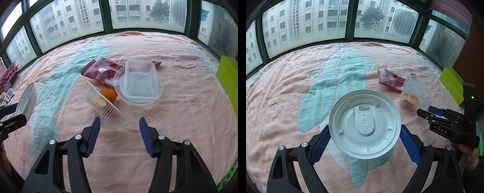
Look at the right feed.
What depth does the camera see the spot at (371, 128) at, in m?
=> 0.114
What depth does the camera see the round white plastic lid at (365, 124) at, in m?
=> 0.117
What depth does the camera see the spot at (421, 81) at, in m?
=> 0.332
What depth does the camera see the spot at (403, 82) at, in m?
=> 0.281
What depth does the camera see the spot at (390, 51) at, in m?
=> 0.479
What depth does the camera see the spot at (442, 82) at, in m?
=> 0.387
